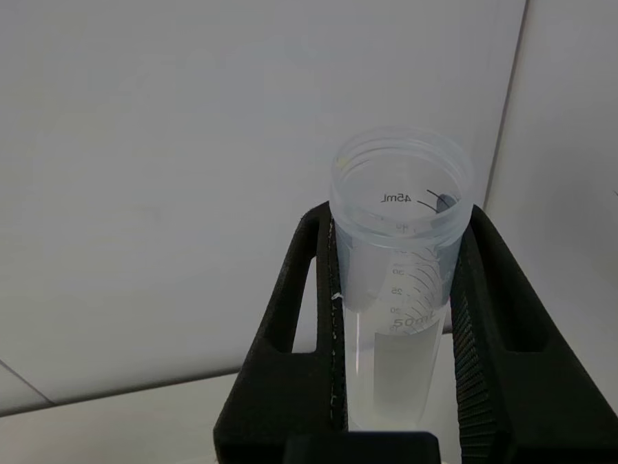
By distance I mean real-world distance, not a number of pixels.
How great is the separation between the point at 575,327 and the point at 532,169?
9.3 cm

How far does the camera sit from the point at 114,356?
398mm

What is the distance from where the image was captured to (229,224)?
0.31 metres

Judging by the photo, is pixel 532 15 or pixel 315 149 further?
pixel 315 149

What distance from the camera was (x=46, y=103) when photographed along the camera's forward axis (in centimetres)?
24.0

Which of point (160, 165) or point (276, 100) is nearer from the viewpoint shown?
point (276, 100)

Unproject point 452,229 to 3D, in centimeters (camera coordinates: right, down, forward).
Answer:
(4.3, -0.1, 13.1)

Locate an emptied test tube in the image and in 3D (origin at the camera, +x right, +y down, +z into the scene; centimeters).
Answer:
(399, 257), at (2.7, 0.8, 13.2)

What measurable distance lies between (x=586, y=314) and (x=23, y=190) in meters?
0.32

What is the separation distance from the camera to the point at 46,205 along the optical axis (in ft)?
0.93

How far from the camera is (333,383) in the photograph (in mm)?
103

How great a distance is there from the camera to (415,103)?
0.860 feet

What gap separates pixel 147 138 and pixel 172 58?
5.0 cm

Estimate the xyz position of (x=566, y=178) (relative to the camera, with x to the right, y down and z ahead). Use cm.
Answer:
(13.3, -2.8, 21.9)

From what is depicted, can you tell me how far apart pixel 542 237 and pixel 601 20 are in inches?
4.80

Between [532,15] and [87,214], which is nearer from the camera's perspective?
[532,15]

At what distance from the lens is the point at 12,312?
346 millimetres

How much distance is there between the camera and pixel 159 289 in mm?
348
